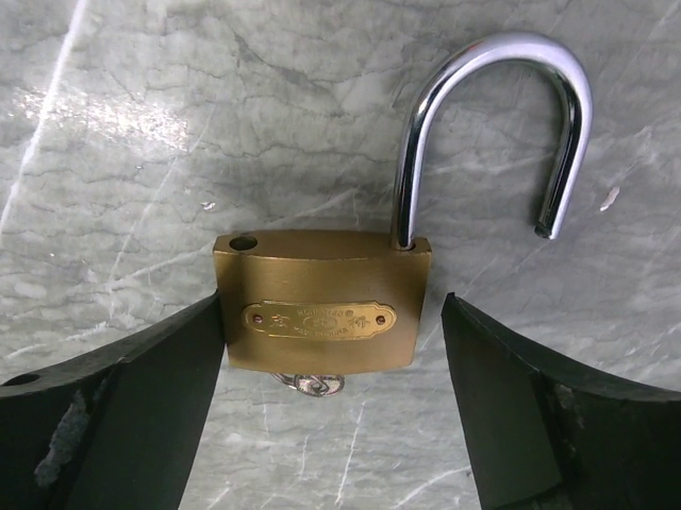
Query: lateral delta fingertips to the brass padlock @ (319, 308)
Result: left: 0.4 centimeters
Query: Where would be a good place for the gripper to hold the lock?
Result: By the sides of its body.
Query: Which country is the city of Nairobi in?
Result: Kenya
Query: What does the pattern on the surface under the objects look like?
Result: It is grey and marbled, with pale streaks and thin dark veins.
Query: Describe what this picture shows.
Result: An open brass padlock with a shiny metal shackle lies on a grey marbled surface between two black gripper fingers, with a key at its bottom edge.
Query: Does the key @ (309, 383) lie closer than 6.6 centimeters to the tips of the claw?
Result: yes
